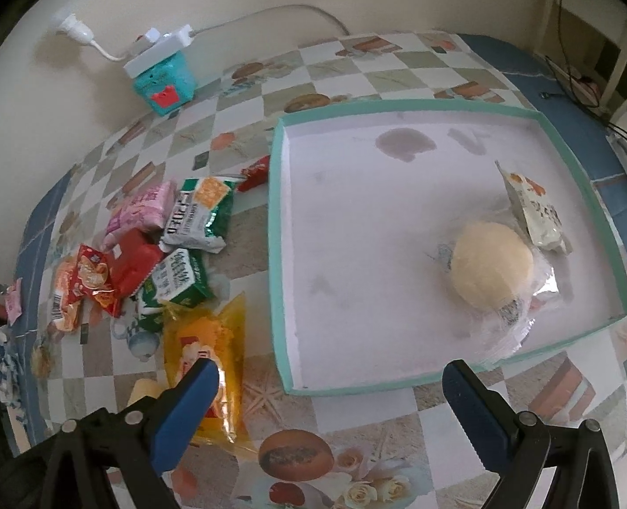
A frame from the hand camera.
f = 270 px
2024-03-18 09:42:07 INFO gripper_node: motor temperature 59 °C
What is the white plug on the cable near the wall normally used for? Connecting to electrical power
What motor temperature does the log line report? The log line reports a motor temperature of 59 °C.
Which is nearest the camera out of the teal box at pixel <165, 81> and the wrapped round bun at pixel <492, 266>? The wrapped round bun is closer.
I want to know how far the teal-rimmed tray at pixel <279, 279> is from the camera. It's about 17.1 cm away.
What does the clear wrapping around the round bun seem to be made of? It seems to be made of thin, transparent plastic.
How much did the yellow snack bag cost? The photo doesn't show what the yellow bag cost, so I can't tell.
